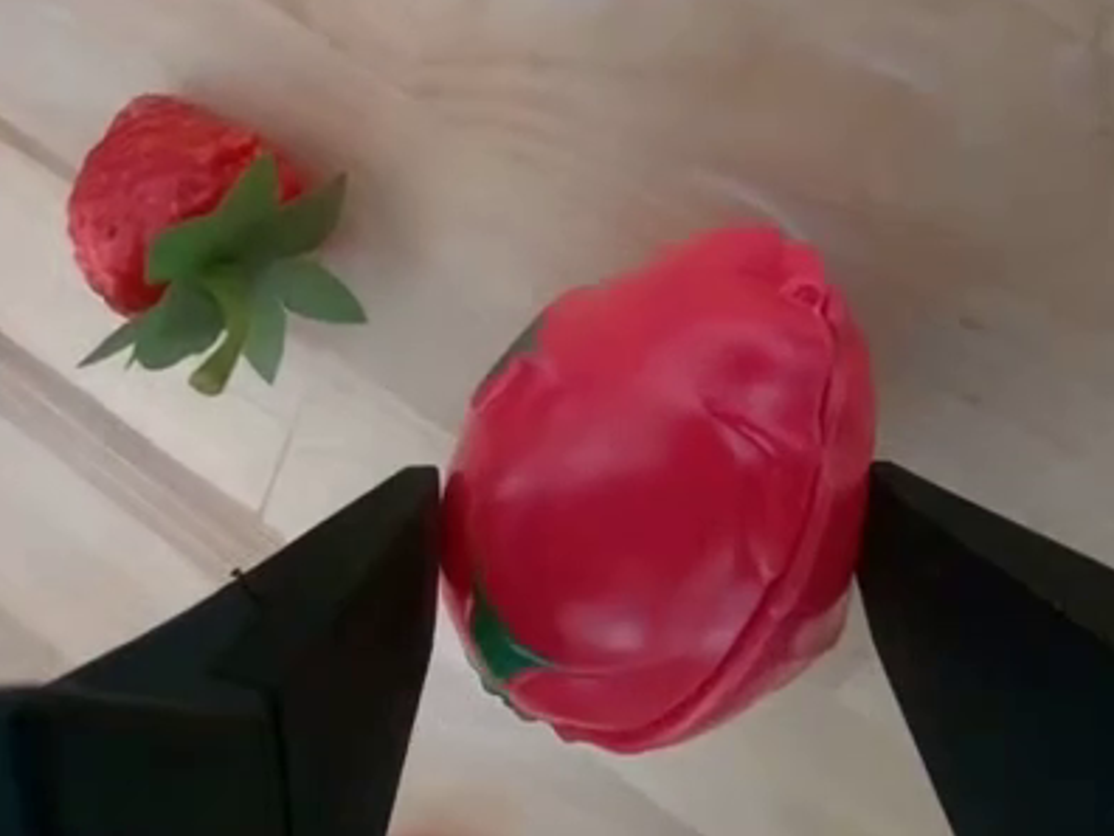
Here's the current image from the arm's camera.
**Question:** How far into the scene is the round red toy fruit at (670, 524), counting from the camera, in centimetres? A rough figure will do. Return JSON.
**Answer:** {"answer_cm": 9}

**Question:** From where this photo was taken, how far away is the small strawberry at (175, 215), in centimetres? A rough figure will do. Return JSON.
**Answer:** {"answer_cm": 12}

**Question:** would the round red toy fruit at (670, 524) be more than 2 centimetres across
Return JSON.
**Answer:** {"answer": true}

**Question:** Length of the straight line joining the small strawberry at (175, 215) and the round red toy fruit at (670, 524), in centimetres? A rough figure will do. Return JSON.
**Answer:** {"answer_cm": 7}

